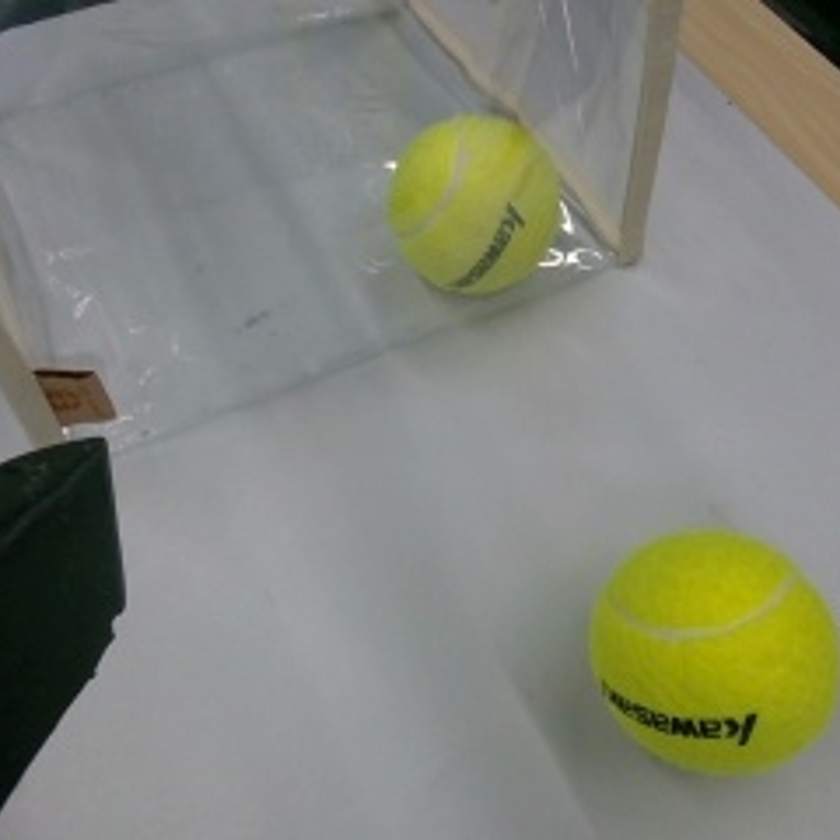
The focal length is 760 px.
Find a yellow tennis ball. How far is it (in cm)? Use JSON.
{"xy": [712, 649], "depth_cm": 18.7}
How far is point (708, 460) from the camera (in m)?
0.28
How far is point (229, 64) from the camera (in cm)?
38.4
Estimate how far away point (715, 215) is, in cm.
34.2
